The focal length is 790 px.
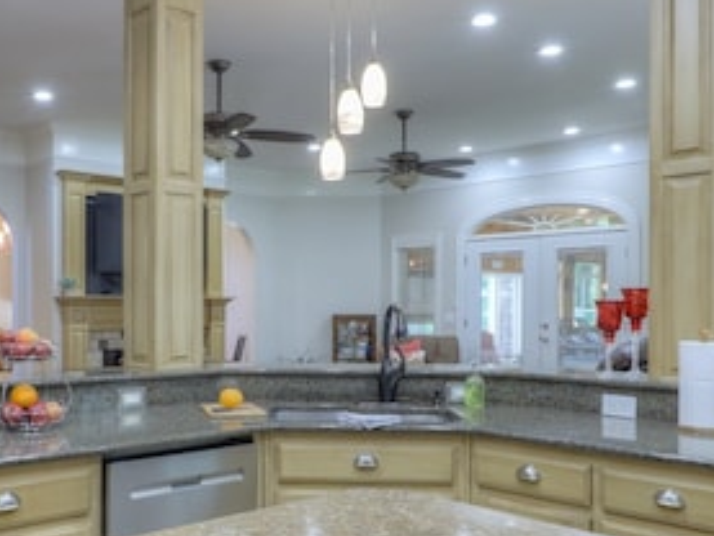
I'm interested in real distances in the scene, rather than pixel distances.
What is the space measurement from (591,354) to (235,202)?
4562 mm

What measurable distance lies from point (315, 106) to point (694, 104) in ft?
14.1

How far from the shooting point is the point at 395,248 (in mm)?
10258

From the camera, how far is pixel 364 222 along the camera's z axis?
10435mm

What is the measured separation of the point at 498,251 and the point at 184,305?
642cm

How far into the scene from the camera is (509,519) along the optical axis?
63.4 inches

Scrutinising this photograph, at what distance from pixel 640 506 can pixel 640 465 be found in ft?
0.40

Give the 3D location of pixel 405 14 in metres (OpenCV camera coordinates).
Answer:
(0.25, -1.45, 4.77)

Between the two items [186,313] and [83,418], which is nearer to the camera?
[83,418]

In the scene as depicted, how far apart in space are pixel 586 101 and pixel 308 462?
204 inches

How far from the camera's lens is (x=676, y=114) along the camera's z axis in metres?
3.15

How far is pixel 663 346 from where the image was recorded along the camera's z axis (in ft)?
10.2

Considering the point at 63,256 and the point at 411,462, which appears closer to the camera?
the point at 411,462

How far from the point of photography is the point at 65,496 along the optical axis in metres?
2.14

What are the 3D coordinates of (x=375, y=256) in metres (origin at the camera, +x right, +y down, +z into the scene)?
(0.18, -0.12, 10.40)

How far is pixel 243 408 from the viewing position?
3030 millimetres

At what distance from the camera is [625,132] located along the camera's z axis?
27.4 ft

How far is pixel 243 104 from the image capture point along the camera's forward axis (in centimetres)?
686

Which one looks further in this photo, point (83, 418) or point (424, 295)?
point (424, 295)

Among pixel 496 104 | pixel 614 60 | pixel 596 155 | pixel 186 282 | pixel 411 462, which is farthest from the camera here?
pixel 596 155

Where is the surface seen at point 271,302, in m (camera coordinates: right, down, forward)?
(-1.16, 0.47, 10.27)

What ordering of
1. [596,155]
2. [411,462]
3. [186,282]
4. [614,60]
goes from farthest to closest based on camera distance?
[596,155] → [614,60] → [186,282] → [411,462]

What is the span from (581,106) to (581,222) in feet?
6.14
